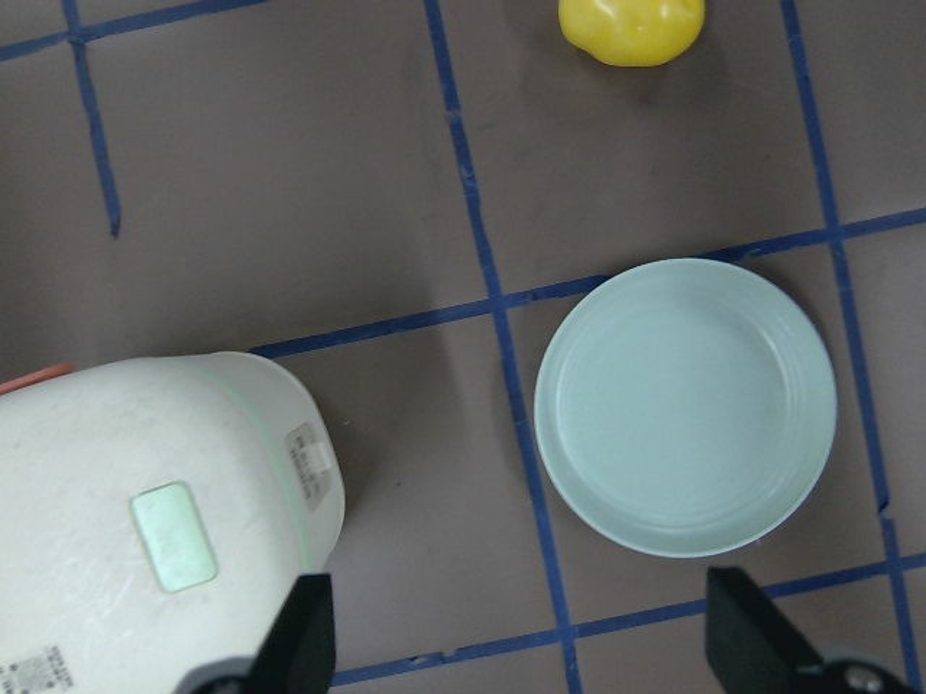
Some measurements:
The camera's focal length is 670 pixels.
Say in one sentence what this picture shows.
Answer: A gripper's view looking down at a grey surface marked with a blue grid, with a pale round plate, a rounded white appliance and part of a yellow object on it.
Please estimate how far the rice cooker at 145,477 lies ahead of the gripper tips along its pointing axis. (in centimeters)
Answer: approx. 12.5 centimetres
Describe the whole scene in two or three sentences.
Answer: The camera looks down at a grey surface divided by blue lines into a grid. A pale, round plate lies on the right, and a rounded white appliance with a pale green patch sits on the left, partly out of view. A shiny yellow object is cut off by the top edge, and two dark gripper fingers show at the bottom.
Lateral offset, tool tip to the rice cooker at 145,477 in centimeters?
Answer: left 14.9 centimetres
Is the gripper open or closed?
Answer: It is open.
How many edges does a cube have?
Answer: Twelve
